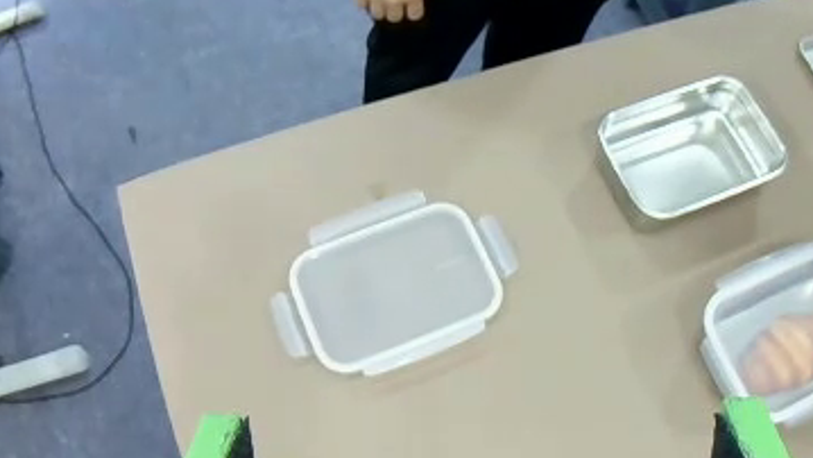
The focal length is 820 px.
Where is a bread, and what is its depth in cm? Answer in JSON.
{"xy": [798, 348], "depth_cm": 74.4}
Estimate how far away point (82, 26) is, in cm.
196.7
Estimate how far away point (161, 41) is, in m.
1.962
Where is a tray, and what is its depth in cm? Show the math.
Location: (689, 148)
Edge pixels: (672, 92), (713, 202)
Span in the image = √((713 − 672)² + (202 − 92)²) = 117 px
Real span ≈ 12.5 cm
Distance from the camera = focal length × real span ÷ span in the image = 820 × 12.5 ÷ 117 = 87.6 cm
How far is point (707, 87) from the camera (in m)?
0.852
